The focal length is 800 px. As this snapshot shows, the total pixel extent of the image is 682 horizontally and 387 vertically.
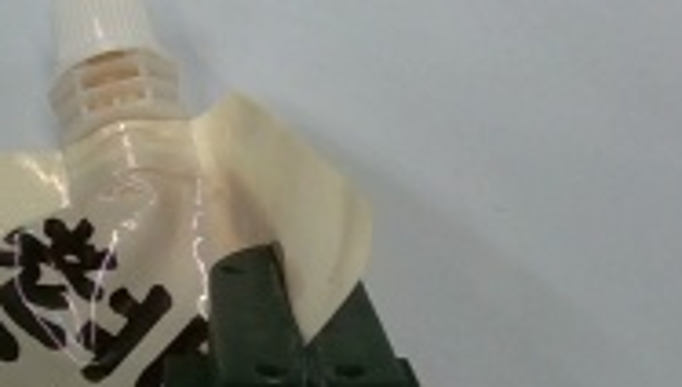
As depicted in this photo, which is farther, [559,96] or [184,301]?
[559,96]

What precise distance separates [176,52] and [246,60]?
0.01 m

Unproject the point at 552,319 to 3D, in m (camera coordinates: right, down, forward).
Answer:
(0.031, 0.019, 0.123)

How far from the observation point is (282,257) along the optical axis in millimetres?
95

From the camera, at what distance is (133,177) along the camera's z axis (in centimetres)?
10.0

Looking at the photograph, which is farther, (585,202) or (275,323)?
(585,202)

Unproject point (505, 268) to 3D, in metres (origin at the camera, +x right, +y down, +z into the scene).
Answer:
(0.025, 0.012, 0.127)

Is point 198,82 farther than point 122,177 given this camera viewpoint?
Yes

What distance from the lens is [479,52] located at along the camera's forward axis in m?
0.15

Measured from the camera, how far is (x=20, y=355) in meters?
0.08

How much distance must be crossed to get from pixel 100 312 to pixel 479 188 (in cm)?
6.9

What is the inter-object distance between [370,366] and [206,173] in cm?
4.0

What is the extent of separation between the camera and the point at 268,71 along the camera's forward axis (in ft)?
0.48

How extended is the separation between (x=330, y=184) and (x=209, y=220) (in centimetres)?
1.6

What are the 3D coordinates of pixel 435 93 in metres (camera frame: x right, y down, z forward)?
(0.016, -0.017, 0.144)

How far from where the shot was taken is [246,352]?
7.8 centimetres

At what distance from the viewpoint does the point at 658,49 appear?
150 mm

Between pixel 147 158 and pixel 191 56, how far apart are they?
0.158 feet

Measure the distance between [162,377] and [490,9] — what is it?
0.10m

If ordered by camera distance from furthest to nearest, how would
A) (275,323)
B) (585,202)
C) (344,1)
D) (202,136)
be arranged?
1. (344,1)
2. (585,202)
3. (202,136)
4. (275,323)

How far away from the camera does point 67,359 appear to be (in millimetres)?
84

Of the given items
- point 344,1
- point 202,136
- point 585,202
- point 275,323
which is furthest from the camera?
point 344,1

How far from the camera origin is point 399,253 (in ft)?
0.42
